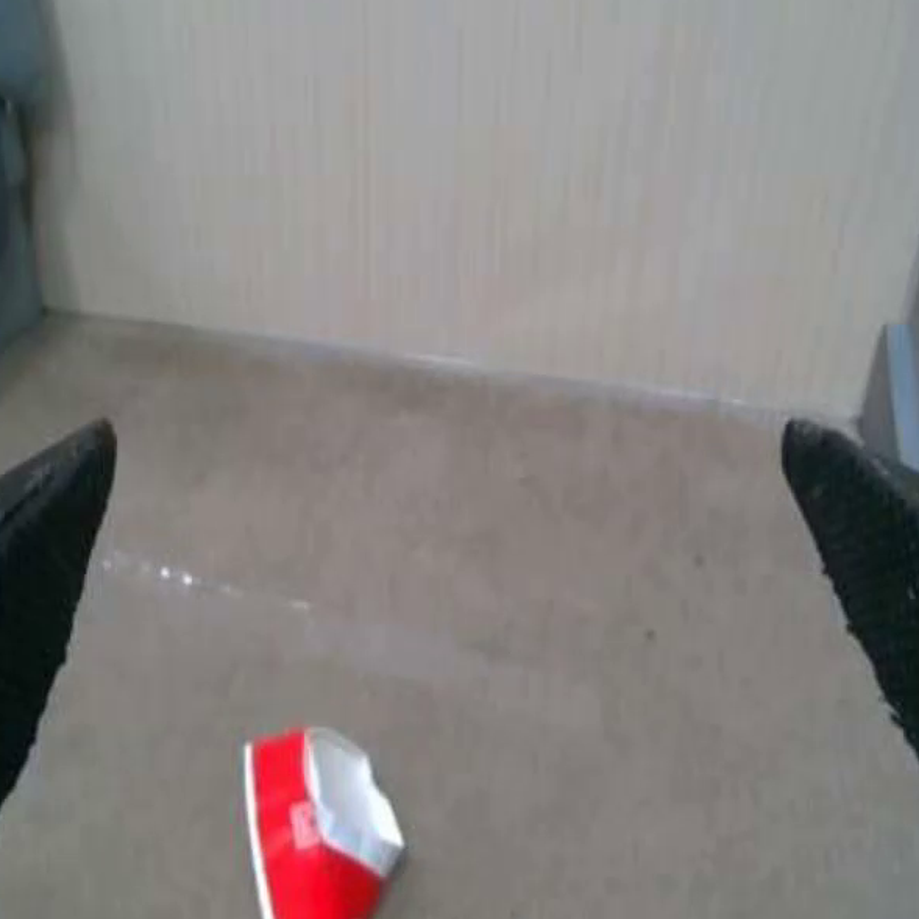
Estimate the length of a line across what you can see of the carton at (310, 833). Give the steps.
Real span: about 10.8 cm
Endpoints: (250, 840), (398, 823)
Apparent span = sqrt((398 - 250)^2 + (840 - 823)^2) = 149 px
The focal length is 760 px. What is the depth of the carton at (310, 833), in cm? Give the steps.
Depth = focal length * real span / apparent span = 760 * 10.8 / 149 = 55.1 cm
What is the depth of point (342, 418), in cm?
100.6
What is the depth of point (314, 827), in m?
0.537
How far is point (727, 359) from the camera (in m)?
0.994
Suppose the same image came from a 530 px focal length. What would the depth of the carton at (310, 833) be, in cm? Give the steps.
Depth = focal length * real span / apparent span = 530 * 10.8 / 149 = 38.4 cm
